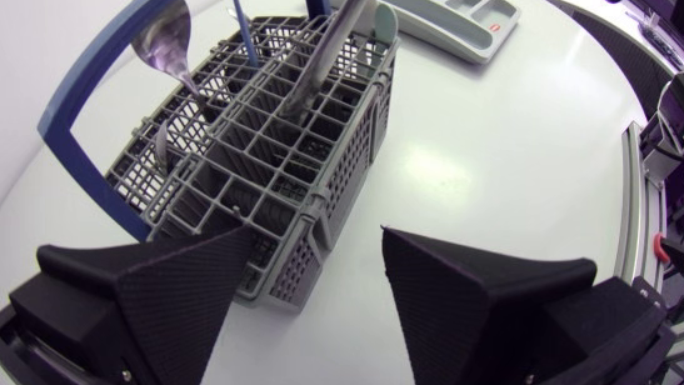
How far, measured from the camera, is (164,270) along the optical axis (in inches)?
2.09

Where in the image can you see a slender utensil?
(338, 31)

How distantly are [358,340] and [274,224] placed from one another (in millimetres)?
135

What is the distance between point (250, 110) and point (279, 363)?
198 millimetres

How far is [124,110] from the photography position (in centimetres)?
35.5

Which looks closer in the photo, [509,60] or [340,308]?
[340,308]

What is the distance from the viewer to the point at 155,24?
11.2 cm

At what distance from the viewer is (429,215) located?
0.259 meters

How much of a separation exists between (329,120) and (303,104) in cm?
1.8

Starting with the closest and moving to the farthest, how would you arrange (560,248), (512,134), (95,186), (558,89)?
1. (95,186)
2. (560,248)
3. (512,134)
4. (558,89)

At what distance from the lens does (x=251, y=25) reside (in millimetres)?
213

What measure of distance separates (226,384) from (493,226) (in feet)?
0.928

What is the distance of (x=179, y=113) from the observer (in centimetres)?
17.6

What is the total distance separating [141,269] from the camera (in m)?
0.046

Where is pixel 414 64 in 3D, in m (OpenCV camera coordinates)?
(0.105, -0.179, 0.363)

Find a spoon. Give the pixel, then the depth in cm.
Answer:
(163,41), 12.3 cm

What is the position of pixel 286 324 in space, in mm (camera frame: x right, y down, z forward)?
(-45, 112, 218)

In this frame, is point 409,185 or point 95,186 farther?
point 409,185

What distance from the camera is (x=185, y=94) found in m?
0.187
